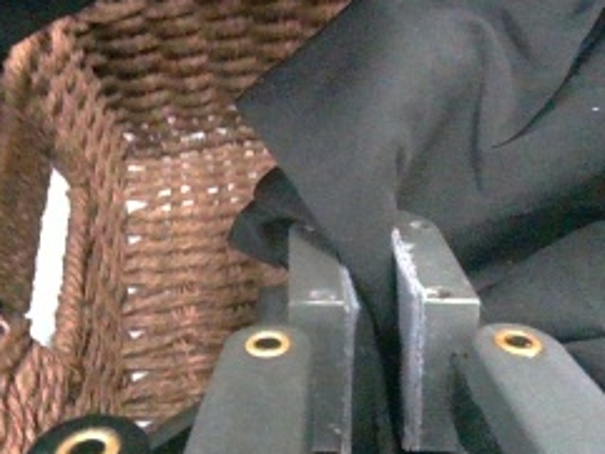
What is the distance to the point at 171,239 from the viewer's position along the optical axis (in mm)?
294

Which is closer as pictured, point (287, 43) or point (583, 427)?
point (583, 427)

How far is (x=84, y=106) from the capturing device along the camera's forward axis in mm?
265

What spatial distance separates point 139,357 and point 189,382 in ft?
0.093

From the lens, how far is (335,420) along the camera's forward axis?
0.244 ft

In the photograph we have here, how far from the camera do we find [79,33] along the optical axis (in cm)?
26.9

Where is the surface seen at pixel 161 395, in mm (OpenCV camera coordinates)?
(-62, 74, 241)

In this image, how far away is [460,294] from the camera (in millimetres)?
75

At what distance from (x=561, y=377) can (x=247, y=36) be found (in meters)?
0.262

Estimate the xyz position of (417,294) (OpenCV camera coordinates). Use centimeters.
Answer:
(1.6, 0.9, 7.6)

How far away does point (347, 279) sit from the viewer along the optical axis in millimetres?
85

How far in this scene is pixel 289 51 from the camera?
29.9 centimetres

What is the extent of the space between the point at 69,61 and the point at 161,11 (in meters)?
0.051

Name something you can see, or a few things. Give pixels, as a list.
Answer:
- black garment (528, 114)

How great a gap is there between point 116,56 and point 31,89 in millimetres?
81

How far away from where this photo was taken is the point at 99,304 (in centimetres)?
23.0

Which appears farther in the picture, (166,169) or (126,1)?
(166,169)

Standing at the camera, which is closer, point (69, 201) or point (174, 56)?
point (69, 201)
